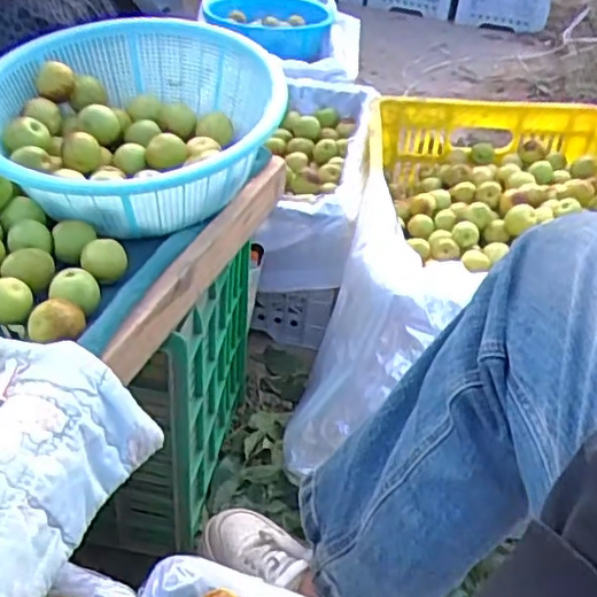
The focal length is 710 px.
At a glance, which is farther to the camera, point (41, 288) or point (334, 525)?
point (334, 525)

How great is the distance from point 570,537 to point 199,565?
0.865 ft

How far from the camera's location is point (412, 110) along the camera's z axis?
1.117 m

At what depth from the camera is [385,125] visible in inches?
44.76

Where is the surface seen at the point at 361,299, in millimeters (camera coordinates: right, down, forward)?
(65, 1, 752)

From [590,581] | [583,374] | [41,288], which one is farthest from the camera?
[41,288]

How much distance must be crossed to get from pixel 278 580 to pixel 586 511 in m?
0.361

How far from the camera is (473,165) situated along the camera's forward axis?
3.579 ft

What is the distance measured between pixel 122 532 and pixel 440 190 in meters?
0.650

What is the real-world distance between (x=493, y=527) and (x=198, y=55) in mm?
496

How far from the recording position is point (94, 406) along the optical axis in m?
0.429

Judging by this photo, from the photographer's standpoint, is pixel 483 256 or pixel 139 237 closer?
pixel 139 237

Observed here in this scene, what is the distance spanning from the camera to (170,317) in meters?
0.556

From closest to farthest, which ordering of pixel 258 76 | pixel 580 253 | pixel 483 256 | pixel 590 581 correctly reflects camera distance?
pixel 590 581 < pixel 580 253 < pixel 258 76 < pixel 483 256

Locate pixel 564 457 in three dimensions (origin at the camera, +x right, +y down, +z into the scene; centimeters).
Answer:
(16.0, 9.6, 43.2)

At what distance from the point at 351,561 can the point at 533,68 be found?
1.814 metres

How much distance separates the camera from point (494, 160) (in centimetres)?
111.0

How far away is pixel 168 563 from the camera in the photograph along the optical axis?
49.5cm

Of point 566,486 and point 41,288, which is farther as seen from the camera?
point 41,288

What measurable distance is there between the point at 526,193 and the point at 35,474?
82.1cm

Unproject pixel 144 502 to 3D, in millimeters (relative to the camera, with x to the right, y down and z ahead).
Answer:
(-157, 207, 711)

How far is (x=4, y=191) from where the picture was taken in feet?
1.910

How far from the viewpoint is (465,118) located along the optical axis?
112.7 cm
